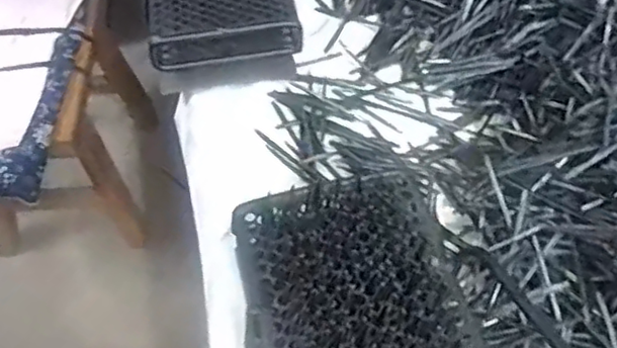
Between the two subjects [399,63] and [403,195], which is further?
[399,63]

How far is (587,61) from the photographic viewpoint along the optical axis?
1.937 feet

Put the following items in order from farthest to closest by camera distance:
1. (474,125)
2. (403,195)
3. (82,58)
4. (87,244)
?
(87,244), (82,58), (474,125), (403,195)

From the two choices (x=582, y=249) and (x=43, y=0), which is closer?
(x=582, y=249)

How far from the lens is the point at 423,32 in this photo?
0.719 m

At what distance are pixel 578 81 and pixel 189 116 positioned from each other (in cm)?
37.0

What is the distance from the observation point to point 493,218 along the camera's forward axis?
56.5 cm

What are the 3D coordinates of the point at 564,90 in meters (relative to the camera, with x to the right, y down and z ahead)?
(0.228, -0.075, 0.591)

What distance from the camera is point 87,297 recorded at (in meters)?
1.063

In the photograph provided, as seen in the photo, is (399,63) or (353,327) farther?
(399,63)

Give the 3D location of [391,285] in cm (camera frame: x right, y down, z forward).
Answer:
(5.7, 7.7, 45.3)

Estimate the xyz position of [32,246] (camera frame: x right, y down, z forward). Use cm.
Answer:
(-47.4, 12.4, 109.0)

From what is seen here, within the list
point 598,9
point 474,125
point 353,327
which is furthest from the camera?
point 474,125

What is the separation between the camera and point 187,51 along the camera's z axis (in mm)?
630

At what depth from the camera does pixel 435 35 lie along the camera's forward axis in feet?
2.345

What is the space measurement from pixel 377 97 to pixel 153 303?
22.94 inches

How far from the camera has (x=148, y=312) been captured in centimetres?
105.0

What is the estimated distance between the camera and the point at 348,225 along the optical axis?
47.4 cm

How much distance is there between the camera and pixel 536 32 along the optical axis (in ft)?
2.109

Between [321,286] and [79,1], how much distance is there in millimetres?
714

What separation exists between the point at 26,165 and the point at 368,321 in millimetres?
572

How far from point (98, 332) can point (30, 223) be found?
22.5cm

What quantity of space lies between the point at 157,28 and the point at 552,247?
15.88 inches
